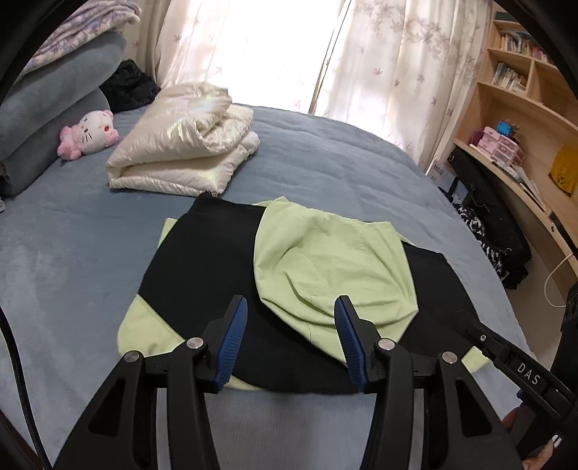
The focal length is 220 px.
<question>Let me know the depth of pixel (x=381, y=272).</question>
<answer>The scene depth at pixel (x=381, y=272) is 0.323 metres.</answer>
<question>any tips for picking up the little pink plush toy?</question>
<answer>squeeze it gently around the body</answer>
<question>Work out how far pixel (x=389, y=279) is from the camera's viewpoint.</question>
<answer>Seen from the camera, pixel (x=389, y=279) lies at a depth of 0.318 metres.</answer>
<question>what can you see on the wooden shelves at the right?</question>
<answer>books, a pink box, something yellow</answer>
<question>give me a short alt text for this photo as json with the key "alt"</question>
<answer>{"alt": "black and pale green clothing laid on a bed, with robot gripper fingers in front"}</answer>
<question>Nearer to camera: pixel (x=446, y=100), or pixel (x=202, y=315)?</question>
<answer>Of pixel (x=446, y=100) and pixel (x=202, y=315), the shallower in depth is pixel (x=202, y=315).</answer>
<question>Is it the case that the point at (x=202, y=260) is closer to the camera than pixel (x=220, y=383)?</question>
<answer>no</answer>
